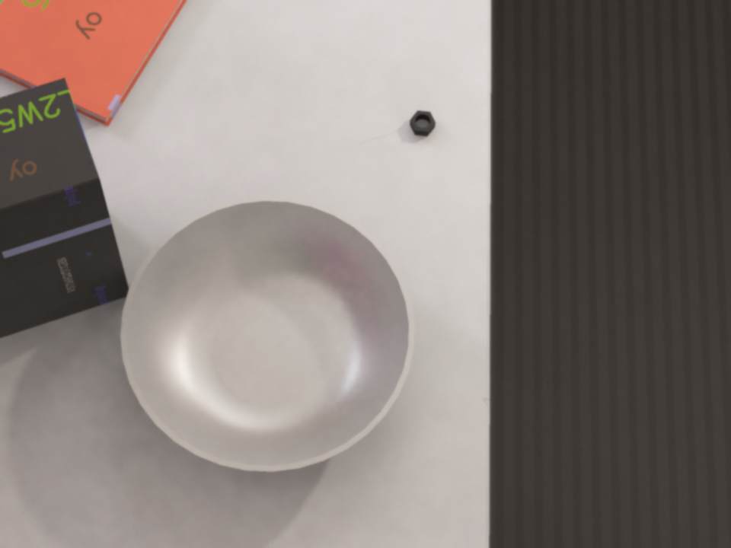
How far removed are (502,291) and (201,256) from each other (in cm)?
74.7

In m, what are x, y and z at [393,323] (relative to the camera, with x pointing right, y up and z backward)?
(0.015, -0.027, -0.996)

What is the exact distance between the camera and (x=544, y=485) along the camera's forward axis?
1661 millimetres

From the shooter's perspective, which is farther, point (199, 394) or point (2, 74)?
point (2, 74)

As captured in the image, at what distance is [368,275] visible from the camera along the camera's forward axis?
1.009 m

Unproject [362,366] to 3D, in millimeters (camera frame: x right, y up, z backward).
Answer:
(-2, -50, -1004)

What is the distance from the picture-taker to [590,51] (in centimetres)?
182.6

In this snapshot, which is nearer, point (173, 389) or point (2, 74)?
point (173, 389)

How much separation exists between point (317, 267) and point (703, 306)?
78.3 cm

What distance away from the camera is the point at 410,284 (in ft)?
3.389

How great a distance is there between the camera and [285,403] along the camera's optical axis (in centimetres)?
100.1

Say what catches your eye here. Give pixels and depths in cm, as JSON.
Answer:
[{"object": "bowl", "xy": [267, 333], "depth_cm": 101.6}]

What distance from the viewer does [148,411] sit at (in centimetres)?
96.1

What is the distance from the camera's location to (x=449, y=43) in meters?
1.090

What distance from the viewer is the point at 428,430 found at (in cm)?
100.2

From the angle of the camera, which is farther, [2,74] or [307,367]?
[2,74]

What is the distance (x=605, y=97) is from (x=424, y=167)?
2.564 ft

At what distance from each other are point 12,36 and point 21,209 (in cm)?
22.1
